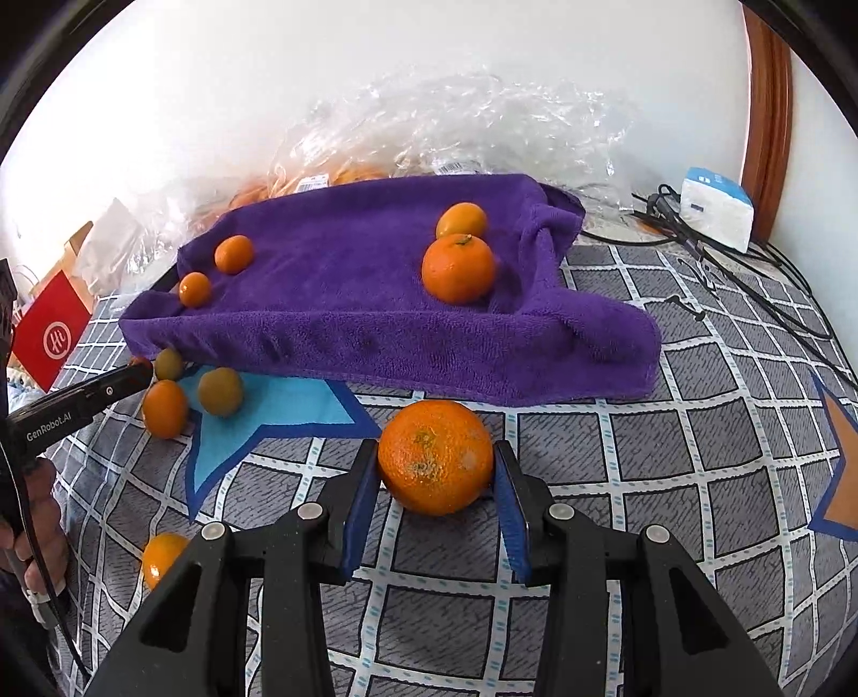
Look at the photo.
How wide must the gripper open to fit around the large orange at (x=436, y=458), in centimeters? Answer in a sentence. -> For the large orange at (x=436, y=458), the width is 3.7 centimeters.
